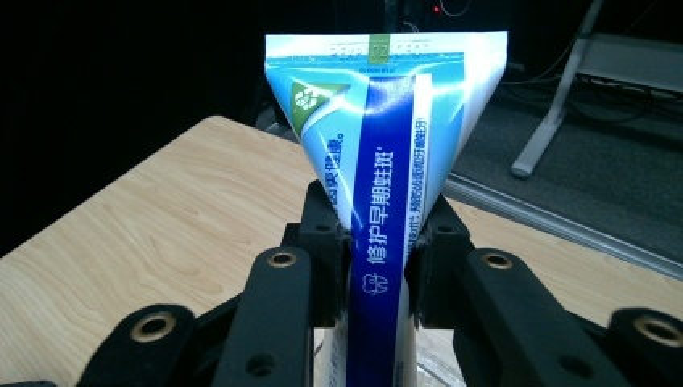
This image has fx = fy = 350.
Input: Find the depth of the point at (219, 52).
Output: Close to 1.253 m.
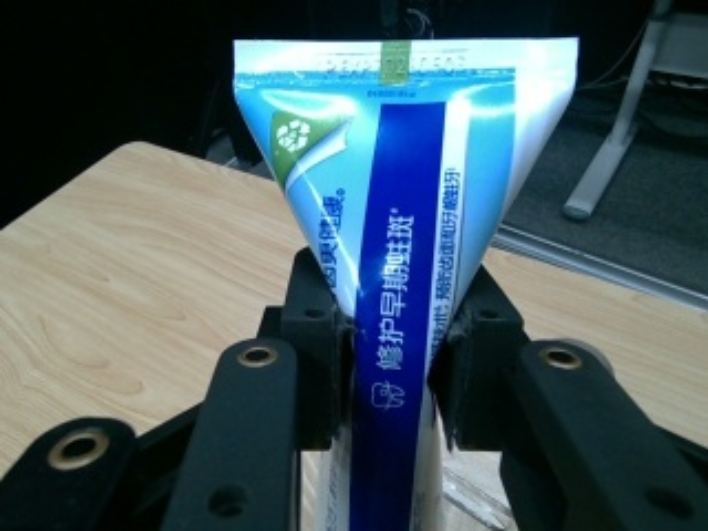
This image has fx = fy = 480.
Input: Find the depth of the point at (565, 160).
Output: Close to 1.440 m.
